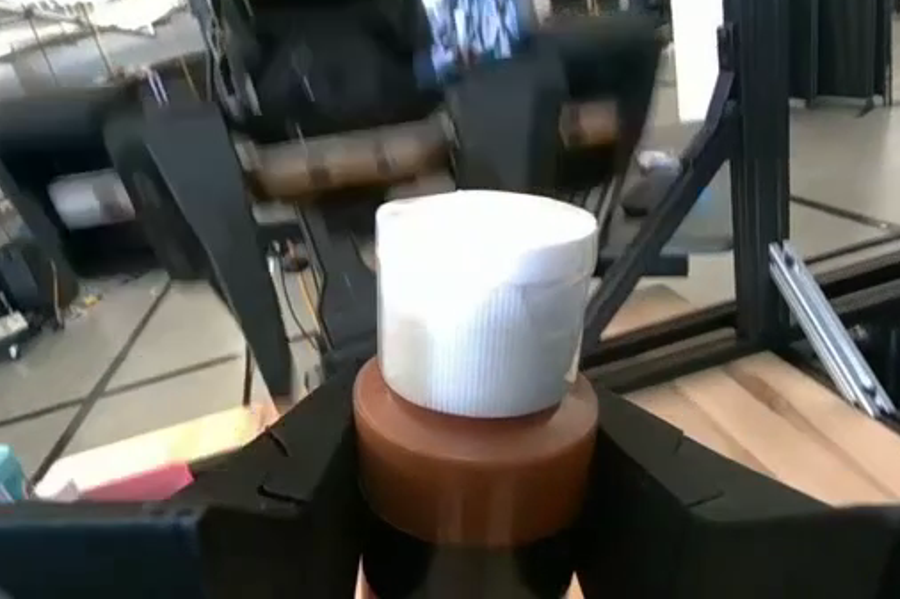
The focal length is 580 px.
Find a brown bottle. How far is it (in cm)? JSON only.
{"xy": [475, 482], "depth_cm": 6.6}
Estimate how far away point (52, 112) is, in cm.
14.5
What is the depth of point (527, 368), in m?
0.066
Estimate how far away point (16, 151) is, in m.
0.148
